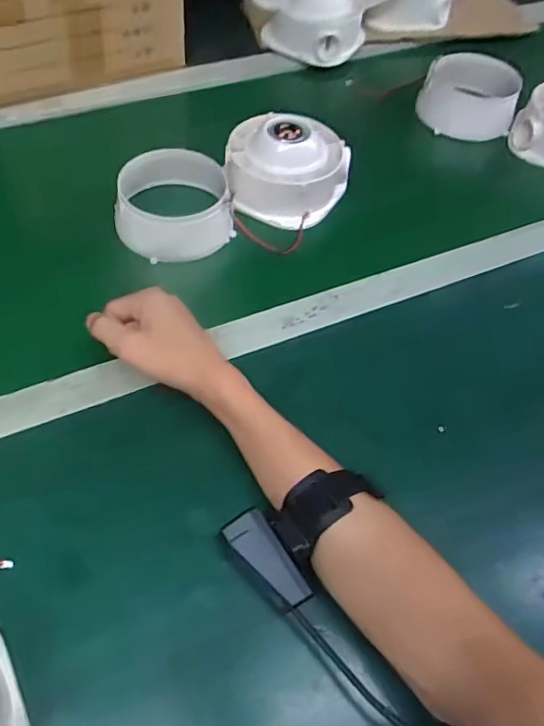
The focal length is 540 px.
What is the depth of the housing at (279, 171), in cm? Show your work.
Edge pixels: (223, 166), (350, 166)
True span ≈ 14.2 cm
Span in pixels = 350 − 223 = 127 px
Depth = focal length × true span ÷ span in pixels = 540 × 14.2 ÷ 127 = 60.4 cm
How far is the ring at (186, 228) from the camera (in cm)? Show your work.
Edge pixels: (114, 206), (230, 206)
True span ≈ 12.4 cm
Span in pixels = 230 − 114 = 116 px
Depth = focal length × true span ÷ span in pixels = 540 × 12.4 ÷ 116 = 57.7 cm
